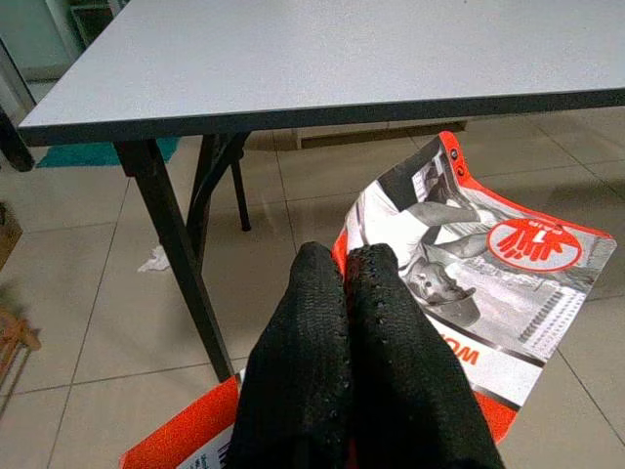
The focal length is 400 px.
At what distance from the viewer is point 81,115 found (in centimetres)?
31.4

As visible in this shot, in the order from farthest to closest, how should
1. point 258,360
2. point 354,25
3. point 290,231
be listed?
1. point 290,231
2. point 354,25
3. point 258,360

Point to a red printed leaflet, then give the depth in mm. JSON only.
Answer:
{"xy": [488, 264], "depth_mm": 122}

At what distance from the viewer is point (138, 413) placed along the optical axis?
79.3cm

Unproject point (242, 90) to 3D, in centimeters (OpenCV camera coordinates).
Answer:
(-5.9, -11.8, 33.5)

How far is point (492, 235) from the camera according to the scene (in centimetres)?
12.9

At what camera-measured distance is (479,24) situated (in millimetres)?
429

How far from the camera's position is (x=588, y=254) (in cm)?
12.3

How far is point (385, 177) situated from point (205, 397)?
0.291 feet

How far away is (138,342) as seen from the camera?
3.003 feet

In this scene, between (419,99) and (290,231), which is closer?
(419,99)

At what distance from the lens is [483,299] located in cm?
11.3

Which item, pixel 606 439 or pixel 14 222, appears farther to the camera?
pixel 14 222

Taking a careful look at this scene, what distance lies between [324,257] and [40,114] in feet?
1.093

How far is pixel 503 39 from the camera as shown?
40.0 centimetres

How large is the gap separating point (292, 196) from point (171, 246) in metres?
0.809

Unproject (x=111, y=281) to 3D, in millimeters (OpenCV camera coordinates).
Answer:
(-535, 139, 1051)

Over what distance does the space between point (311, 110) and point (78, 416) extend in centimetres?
81.4
